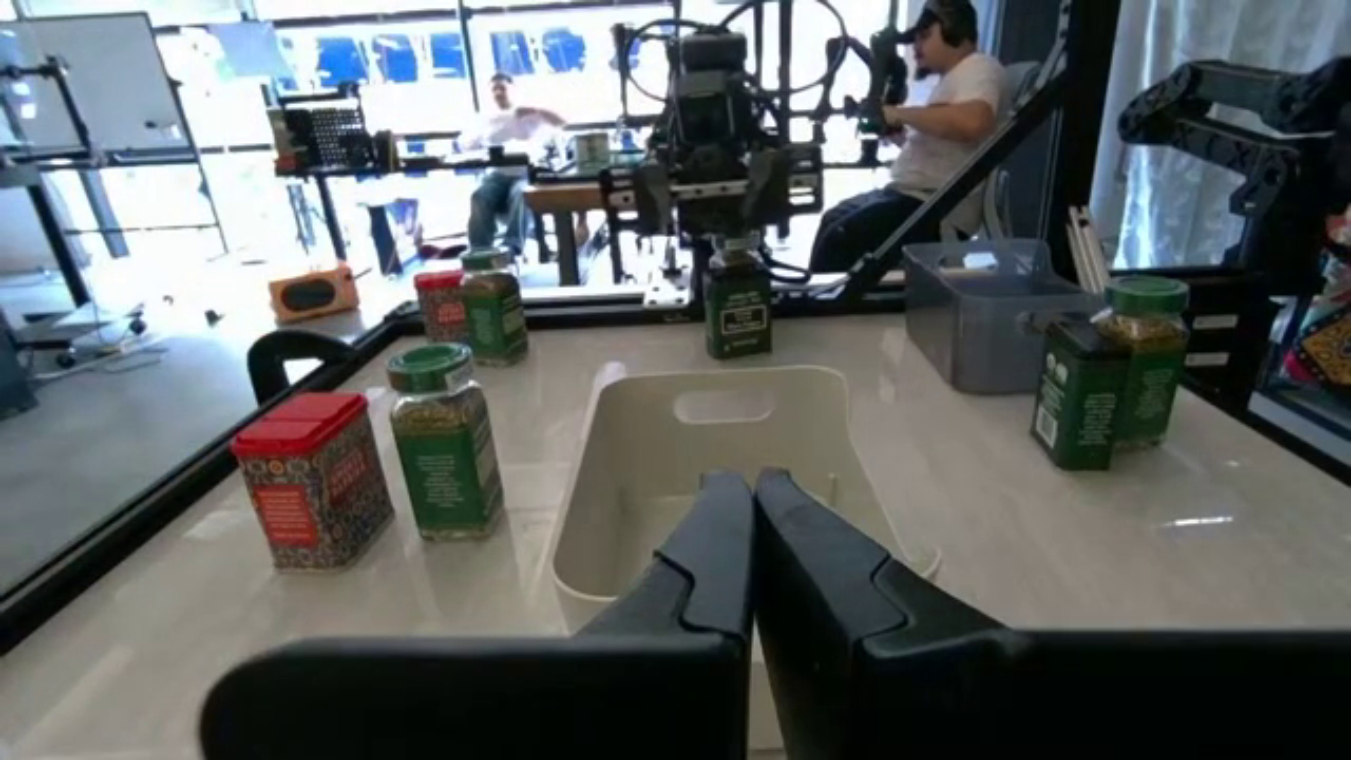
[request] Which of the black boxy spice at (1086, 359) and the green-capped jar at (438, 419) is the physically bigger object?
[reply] green-capped jar
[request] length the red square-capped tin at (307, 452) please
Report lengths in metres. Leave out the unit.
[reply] 0.101
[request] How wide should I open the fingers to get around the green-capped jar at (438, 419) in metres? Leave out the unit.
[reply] 0.050
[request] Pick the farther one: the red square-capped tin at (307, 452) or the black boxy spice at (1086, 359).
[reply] black boxy spice
